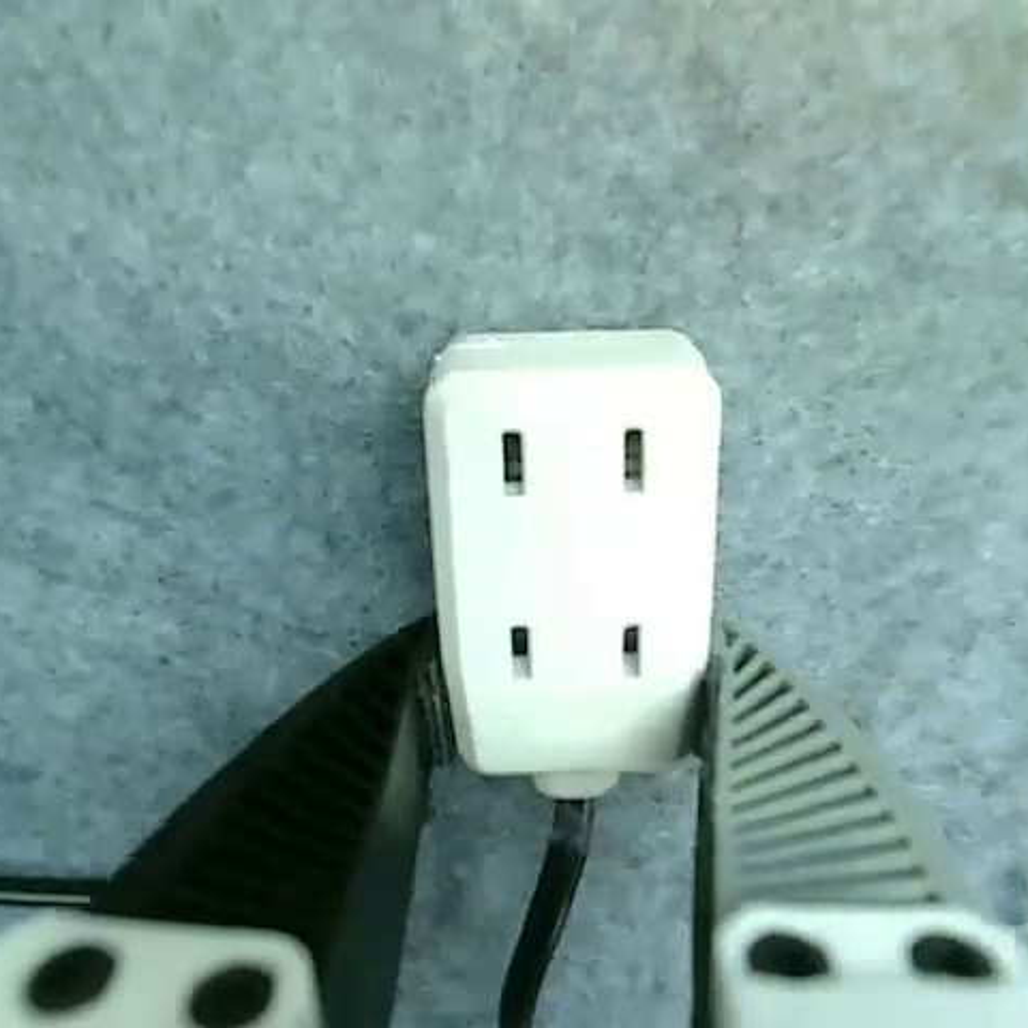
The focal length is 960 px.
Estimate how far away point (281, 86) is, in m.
0.119
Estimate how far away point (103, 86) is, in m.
0.119
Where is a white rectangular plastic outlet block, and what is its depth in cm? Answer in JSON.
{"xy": [570, 440], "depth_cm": 10.7}
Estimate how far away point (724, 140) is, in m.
0.121
